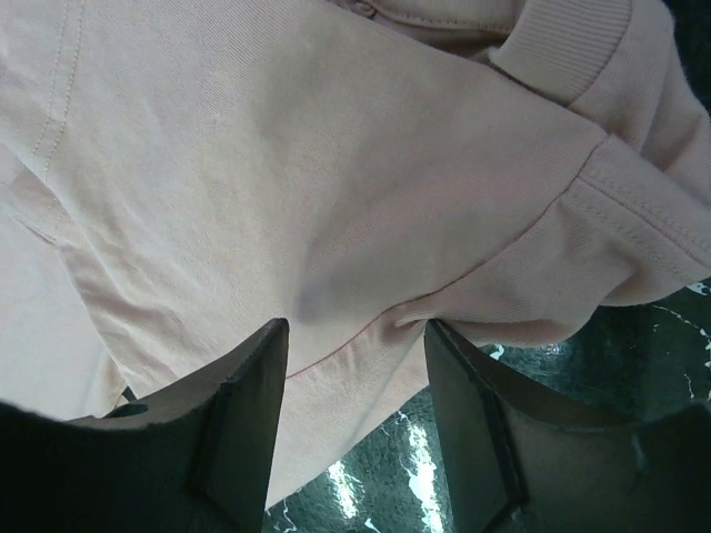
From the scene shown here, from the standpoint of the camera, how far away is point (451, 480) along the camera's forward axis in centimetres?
11.3

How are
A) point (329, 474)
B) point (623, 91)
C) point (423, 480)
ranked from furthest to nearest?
point (329, 474) → point (423, 480) → point (623, 91)

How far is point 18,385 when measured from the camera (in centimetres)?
30.2

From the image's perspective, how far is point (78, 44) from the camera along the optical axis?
0.148m

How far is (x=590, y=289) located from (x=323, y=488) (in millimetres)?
183

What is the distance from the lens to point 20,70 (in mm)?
161

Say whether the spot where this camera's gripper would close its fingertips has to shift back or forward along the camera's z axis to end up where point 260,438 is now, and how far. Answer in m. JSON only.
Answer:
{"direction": "back", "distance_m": 0.038}

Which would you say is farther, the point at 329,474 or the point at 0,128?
the point at 329,474

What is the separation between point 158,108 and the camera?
0.478 ft

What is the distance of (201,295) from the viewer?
18.1 cm

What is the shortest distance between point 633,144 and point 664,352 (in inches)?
2.93

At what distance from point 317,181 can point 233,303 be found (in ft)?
0.229

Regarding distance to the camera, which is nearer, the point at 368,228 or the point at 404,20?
the point at 404,20

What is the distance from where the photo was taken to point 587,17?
0.304ft

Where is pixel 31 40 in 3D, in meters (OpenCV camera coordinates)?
(-0.117, -0.082, 0.154)

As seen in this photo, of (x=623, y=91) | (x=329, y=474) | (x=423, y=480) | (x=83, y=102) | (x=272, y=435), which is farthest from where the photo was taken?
(x=329, y=474)

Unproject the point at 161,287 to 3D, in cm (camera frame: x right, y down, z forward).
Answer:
(-8.6, 0.7, 18.8)

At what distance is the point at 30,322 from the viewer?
25.5 centimetres

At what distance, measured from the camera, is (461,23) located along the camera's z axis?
10.5 centimetres

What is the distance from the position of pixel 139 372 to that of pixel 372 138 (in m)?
0.164

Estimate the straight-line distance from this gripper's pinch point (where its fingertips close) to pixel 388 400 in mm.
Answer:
47

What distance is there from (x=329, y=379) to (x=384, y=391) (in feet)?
0.075

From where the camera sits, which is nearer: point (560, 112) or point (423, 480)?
point (560, 112)

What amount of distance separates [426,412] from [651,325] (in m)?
0.092

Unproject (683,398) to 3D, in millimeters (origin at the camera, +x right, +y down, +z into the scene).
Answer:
(108, 42, 144)

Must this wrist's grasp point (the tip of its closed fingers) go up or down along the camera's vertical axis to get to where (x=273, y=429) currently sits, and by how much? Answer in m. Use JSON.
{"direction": "down", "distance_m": 0.027}

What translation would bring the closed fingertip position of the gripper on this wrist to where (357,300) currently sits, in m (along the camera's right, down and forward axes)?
(0.001, -0.009, 0.002)
